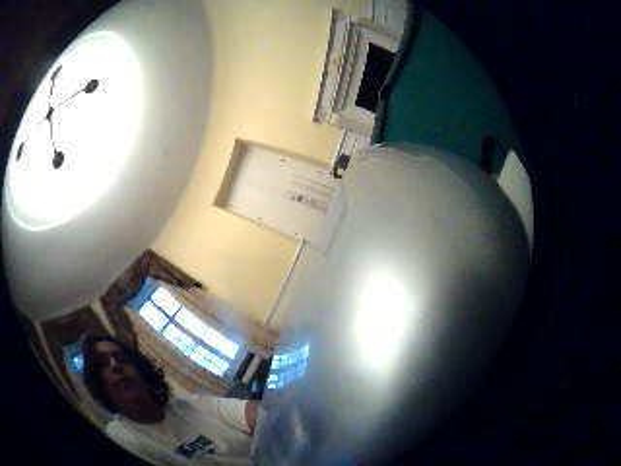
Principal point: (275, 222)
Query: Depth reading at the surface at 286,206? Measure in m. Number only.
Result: 2.90
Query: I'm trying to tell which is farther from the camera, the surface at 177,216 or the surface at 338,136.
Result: surface at 177,216
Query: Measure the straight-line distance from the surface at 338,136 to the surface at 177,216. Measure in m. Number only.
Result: 3.59
